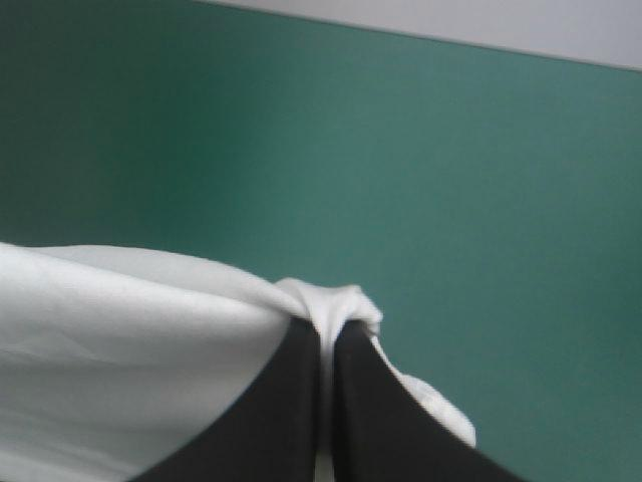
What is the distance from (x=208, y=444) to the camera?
6.7cm

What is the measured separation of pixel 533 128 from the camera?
1.691 feet

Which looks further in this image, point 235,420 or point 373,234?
point 373,234

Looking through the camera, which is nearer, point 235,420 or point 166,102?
point 235,420

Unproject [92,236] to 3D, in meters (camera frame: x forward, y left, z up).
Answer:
(0.467, 0.213, -0.018)

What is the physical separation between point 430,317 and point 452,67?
0.273 m

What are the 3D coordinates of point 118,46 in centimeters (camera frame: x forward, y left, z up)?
(54.2, 21.8, 18.5)

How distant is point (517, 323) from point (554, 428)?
8.7 cm

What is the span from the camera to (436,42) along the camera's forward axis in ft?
1.809

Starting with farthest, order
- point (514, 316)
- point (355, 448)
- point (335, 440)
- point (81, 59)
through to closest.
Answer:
point (81, 59), point (514, 316), point (335, 440), point (355, 448)

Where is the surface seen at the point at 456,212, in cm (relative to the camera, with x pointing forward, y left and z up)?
(48.1, -13.3, 0.5)

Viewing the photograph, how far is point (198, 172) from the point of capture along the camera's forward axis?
49.1 centimetres

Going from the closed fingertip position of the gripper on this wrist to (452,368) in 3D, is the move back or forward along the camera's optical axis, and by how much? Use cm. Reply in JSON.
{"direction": "forward", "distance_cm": 30.8}

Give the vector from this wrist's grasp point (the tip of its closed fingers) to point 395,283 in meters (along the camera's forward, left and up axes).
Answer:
(0.333, -0.068, -0.028)

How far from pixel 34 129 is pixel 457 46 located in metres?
0.453

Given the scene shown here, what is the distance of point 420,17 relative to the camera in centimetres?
55.5

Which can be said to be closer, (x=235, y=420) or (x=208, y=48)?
(x=235, y=420)

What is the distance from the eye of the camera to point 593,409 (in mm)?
421

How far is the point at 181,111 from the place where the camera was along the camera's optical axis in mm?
514

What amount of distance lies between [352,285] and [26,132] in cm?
36.0

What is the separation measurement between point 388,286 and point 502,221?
12.9 centimetres

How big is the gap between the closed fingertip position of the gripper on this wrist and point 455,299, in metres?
0.353

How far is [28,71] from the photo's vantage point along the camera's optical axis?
0.528 meters

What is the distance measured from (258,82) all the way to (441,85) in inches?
7.71

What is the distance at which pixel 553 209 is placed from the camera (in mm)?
484

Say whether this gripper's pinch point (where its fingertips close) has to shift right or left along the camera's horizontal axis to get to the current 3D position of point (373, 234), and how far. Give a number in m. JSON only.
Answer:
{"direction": "right", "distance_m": 0.050}

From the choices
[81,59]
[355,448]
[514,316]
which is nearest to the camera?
[355,448]
